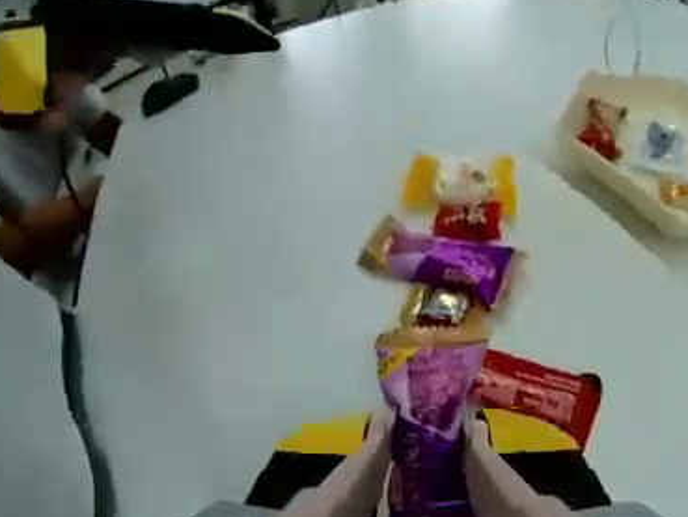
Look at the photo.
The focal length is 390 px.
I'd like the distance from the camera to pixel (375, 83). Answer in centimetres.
approx. 39.6 centimetres
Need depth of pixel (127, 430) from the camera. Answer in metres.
approx. 0.198 metres
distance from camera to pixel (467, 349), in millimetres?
approx. 127 millimetres
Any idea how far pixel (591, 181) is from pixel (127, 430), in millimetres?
approx. 349 millimetres
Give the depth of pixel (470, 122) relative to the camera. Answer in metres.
approx. 0.309 metres
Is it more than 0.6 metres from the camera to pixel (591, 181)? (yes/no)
no
